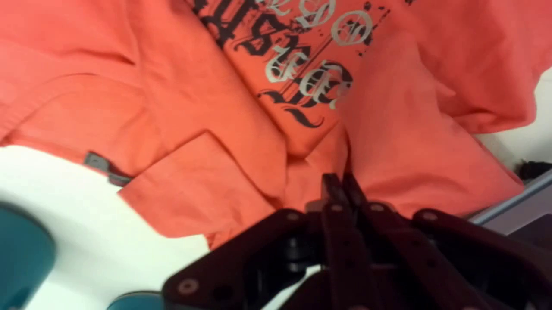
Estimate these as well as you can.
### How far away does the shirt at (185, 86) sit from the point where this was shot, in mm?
approx. 220 mm

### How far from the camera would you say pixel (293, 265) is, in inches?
approx. 4.9 in

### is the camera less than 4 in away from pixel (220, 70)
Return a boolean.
false

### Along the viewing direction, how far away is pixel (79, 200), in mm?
approx. 297 mm

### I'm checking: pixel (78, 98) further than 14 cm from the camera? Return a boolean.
true

